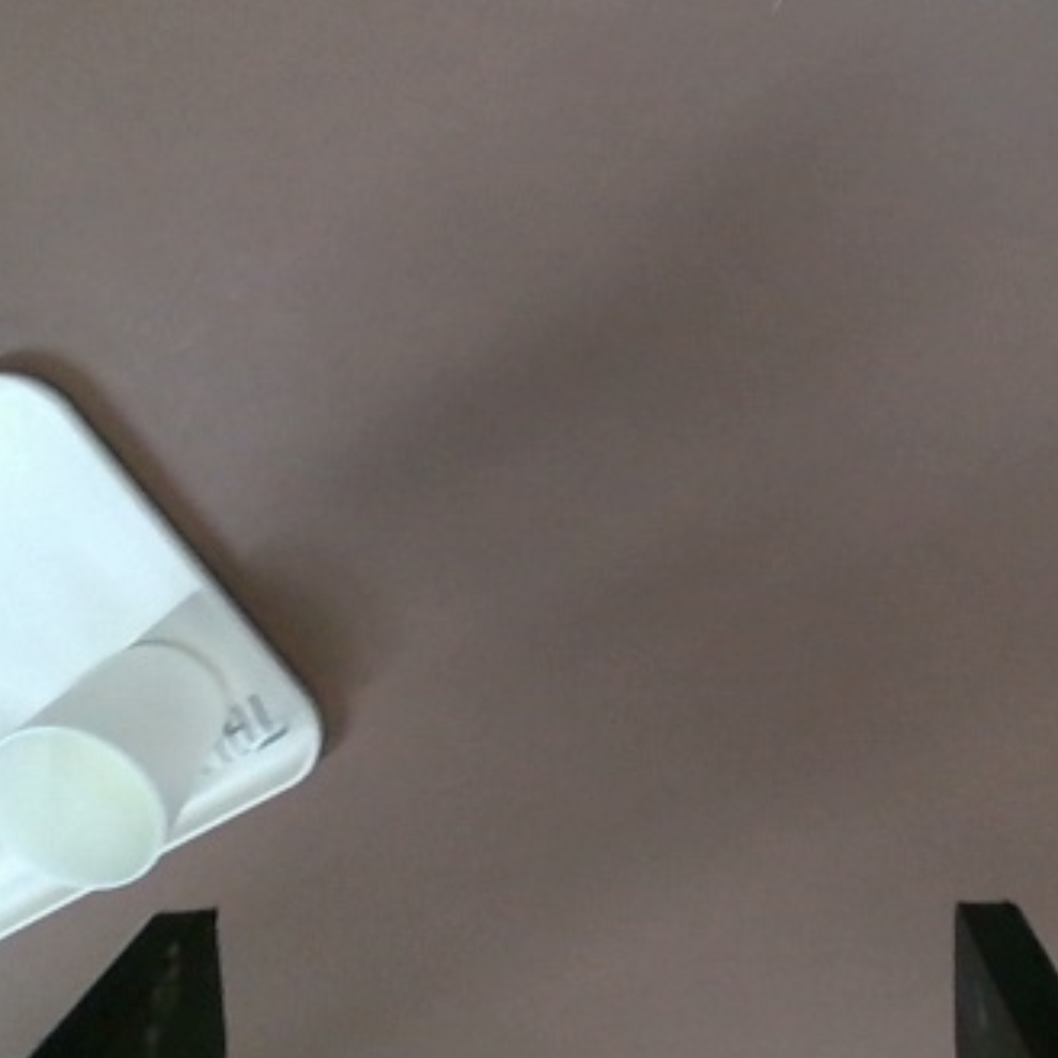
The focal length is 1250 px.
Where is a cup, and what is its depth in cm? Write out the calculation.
Position in the image: (78, 789)
Endpoints: (61, 698), (165, 837)
Apparent span = √((165 - 61)² + (837 - 698)²) = 174 px
Real span ≈ 6.8 cm
Distance from the camera = focal length · real span / apparent span = 1250 · 6.8 / 174 = 48.9 cm
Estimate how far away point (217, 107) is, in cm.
45.4
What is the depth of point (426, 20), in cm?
43.4
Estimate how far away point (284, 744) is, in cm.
55.5
